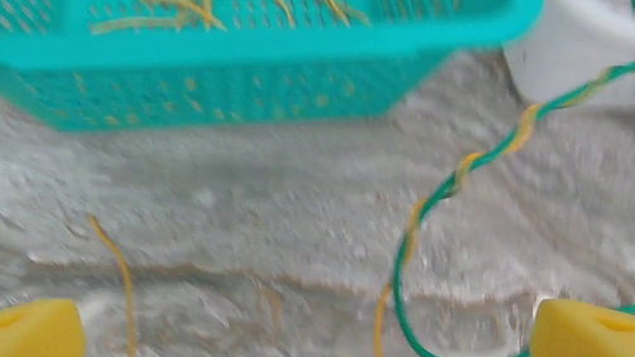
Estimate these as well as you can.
<question>the depth at the white basket at (588, 30)? A rough figure will do.</question>
<answer>205 millimeters</answer>
<question>Is the white basket at (588, 30) left or right of the gripper, and by how much? A rough figure will do.</question>
<answer>right by 118 millimeters</answer>
